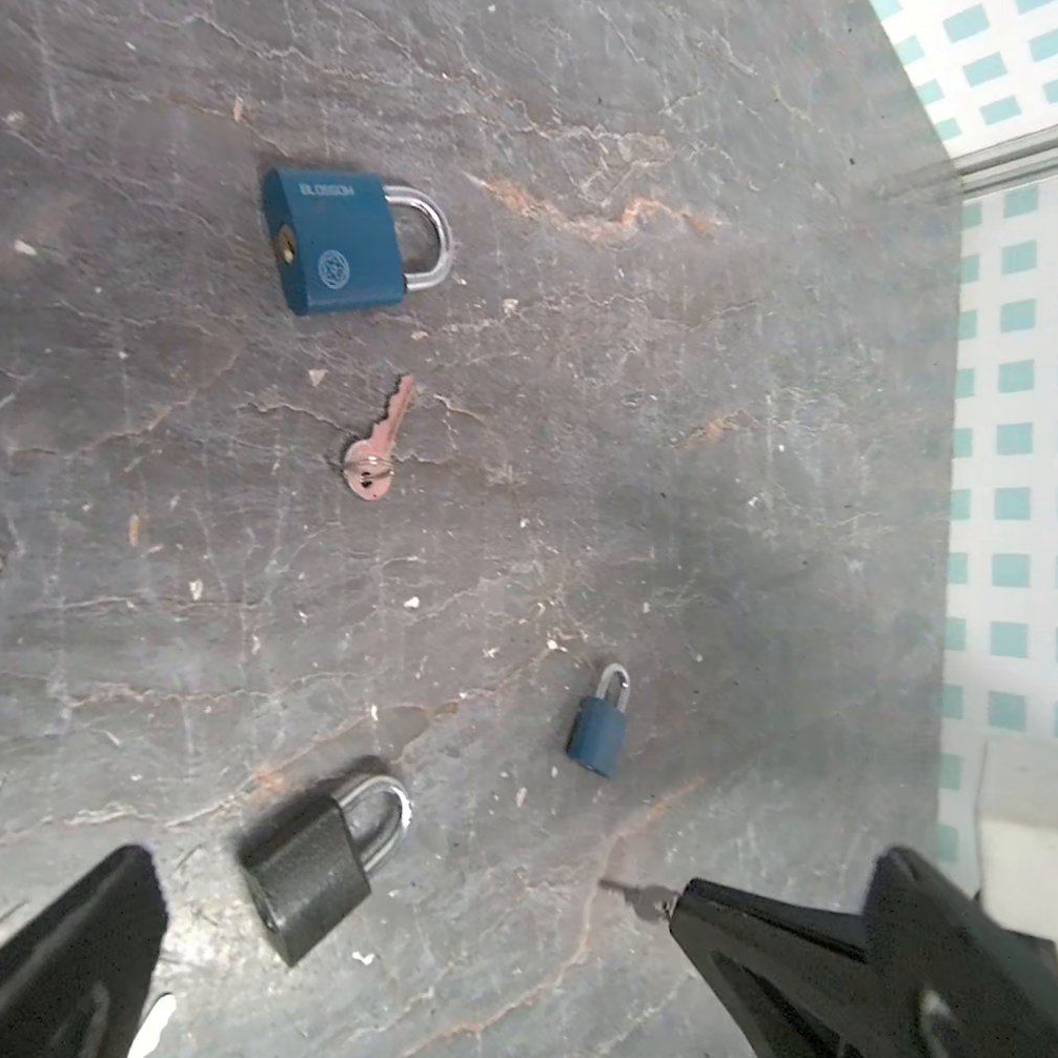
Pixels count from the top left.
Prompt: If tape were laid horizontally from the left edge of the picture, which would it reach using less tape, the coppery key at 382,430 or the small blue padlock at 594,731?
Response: The coppery key

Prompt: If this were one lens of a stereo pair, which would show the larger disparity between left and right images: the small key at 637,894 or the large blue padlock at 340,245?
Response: The large blue padlock

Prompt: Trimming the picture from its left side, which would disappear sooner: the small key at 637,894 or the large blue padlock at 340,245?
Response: The large blue padlock

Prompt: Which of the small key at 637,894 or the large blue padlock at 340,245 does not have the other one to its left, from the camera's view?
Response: The large blue padlock

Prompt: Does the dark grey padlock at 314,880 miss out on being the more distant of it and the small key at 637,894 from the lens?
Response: Yes

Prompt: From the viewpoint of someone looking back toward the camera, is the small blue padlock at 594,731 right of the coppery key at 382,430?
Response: No

